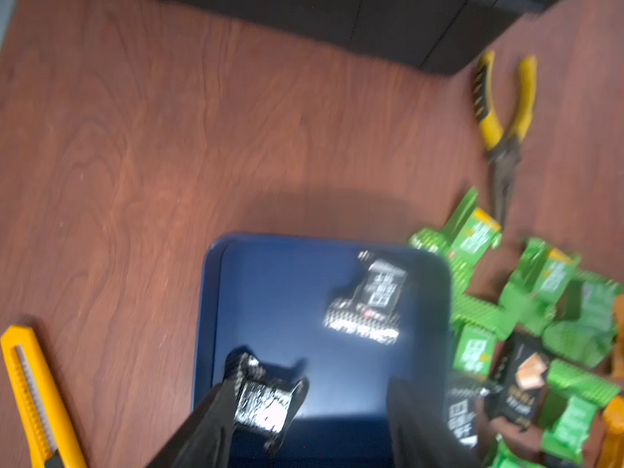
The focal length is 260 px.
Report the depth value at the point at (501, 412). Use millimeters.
~242 mm
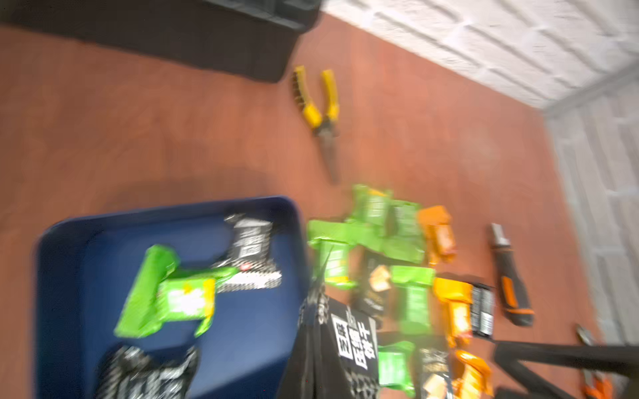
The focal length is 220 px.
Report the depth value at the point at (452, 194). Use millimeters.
~390 mm
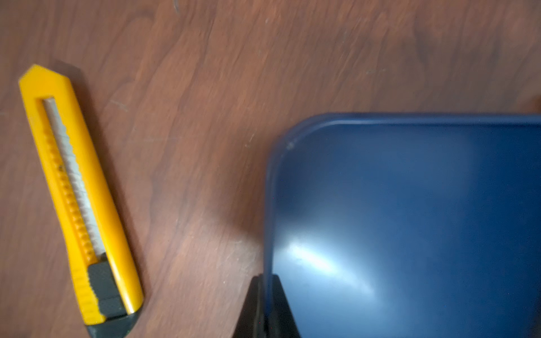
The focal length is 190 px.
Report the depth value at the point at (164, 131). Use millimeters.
~116 mm
